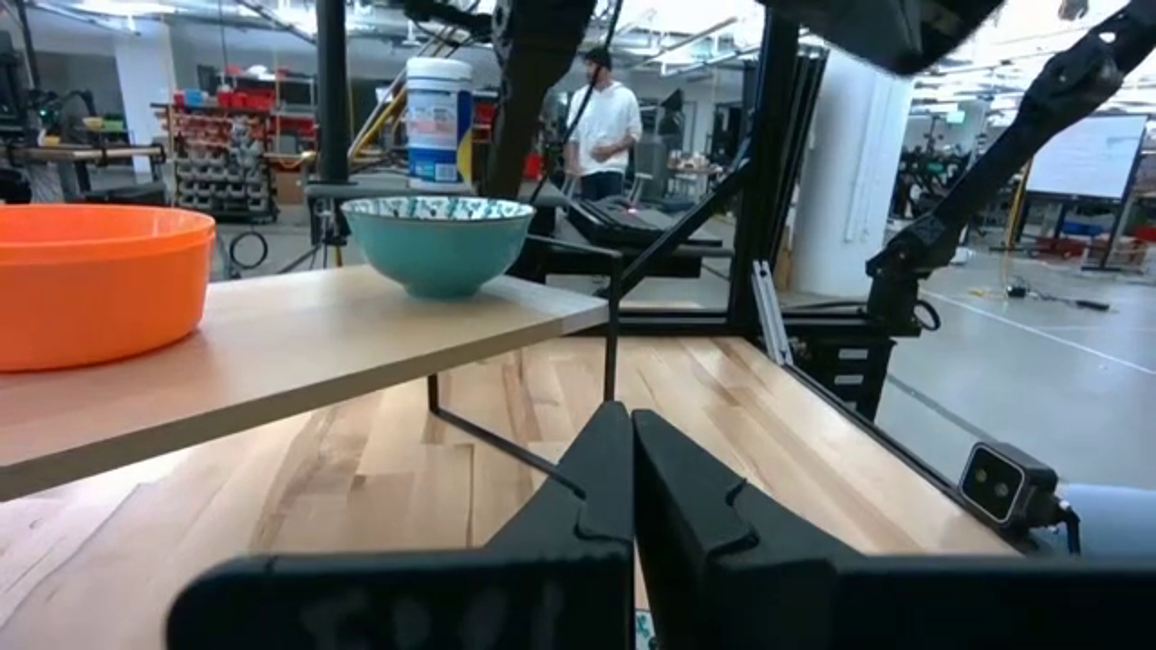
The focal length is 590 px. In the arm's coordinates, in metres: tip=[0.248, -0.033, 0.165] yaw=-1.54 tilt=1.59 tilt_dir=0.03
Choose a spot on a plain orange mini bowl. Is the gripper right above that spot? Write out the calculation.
Plain orange mini bowl: at (102, 262)
Where the gripper would land: below the picture
Error right in the picture: about -0.203 m
Error up in the picture: about 0.130 m
Picture right, in the arm's axes = (cos(yaw), sin(yaw)) = (cos(-1.54), sin(-1.54)) = (0.031, -1.000)
Picture up, in the arm's axes = (-sin(yaw), cos(yaw)) = (1.000, 0.031)
Move = error right * picture right + error up * picture up = -0.203 * (0.031, -1.000) + 0.130 * (1.000, 0.031) = (0.124, 0.207) m
Goal = tip + move = (0.248, -0.033) + (0.124, 0.207) = (0.372, 0.174) m
Length of the move = sqrt(0.124^2 + 0.207^2) = 0.241 m
Lined up (within 0.02 m)? 0.241 >= 0.02, so no
